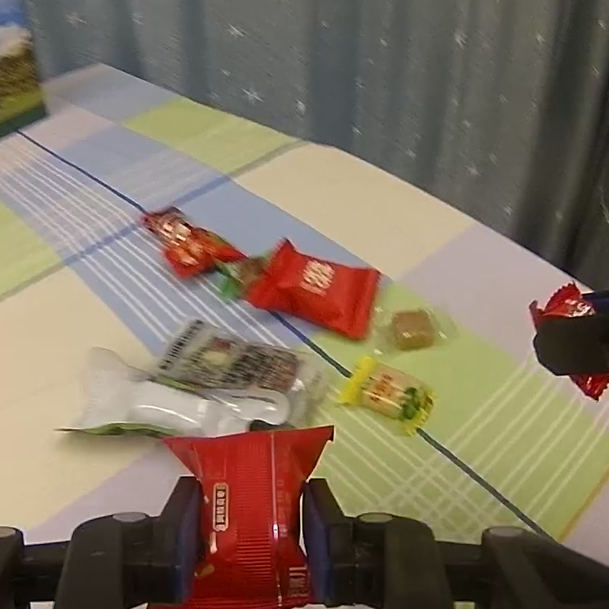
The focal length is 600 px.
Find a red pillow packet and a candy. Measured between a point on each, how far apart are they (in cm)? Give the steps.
Red pillow packet: pixel (250, 571), depth ≈ 13.3 cm
Candy: pixel (375, 386), depth ≈ 29.5 cm
Gap in the image plane ≈ 6.9 cm
Depth gap = 29.5 - 13.3 = 16.2 cm
Total distance = √(gap in the image plane² + depth gap²) = √(6.9² + 16.2²) = 17.6 cm
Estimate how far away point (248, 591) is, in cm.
13.2
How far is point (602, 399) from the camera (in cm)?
28.8
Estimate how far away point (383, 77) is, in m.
1.025
